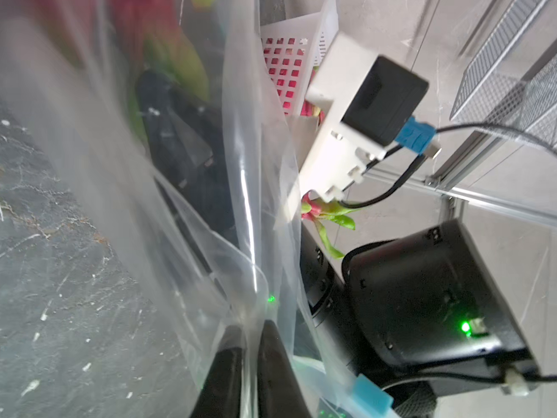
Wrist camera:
sideways offset the white basket near (297, 39) vs gripper
Give it in inches. Number only. Positive means right.
=> 2.0
Please tell me if, in the camera image, the end effector must shift up or down to be aimed at the white basket near (297, 39).
=> up
Depth of the white basket near (297, 39) from the viewer in inches? Number only.
=> 11.6
